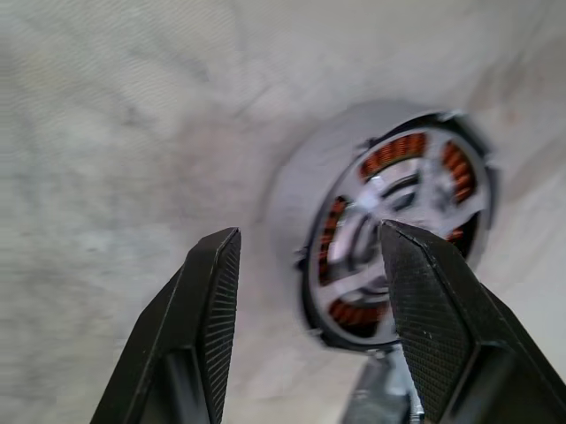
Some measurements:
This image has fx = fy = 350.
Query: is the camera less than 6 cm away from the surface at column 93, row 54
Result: No.
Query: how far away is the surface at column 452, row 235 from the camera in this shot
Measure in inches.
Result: 5.4 in.
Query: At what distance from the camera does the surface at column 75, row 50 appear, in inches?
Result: 3.3 in.
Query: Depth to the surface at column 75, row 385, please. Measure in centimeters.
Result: 11.7 cm.
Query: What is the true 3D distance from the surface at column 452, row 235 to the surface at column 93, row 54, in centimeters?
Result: 13.3 cm.
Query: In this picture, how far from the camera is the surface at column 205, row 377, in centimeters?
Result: 6.4 cm.
